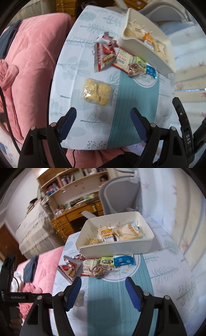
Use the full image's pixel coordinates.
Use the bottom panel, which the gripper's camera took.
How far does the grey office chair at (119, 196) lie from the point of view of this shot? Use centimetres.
About 45.4 cm

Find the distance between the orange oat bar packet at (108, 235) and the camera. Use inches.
About 13.7 in

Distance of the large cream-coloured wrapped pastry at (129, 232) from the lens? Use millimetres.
About 308 mm

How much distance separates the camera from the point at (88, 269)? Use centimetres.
About 31.9 cm

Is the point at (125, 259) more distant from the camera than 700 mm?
No

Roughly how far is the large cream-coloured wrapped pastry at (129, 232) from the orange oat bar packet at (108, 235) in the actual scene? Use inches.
About 3.7 in

